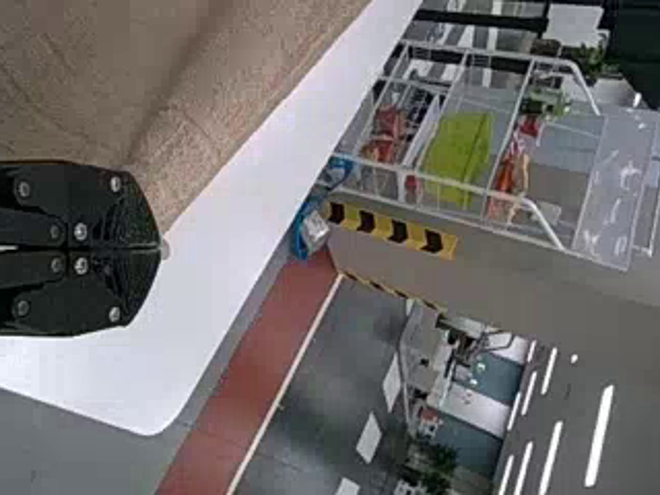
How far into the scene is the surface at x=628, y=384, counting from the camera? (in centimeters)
The depth is 536.0cm.
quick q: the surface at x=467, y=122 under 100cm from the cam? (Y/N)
N
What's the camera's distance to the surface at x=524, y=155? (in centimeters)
168.5cm.
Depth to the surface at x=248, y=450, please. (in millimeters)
That's 2798mm.
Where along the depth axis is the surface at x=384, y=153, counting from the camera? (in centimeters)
Maybe 192.1cm.
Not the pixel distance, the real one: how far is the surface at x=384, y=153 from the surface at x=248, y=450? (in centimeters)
Estimated: 203.9cm.
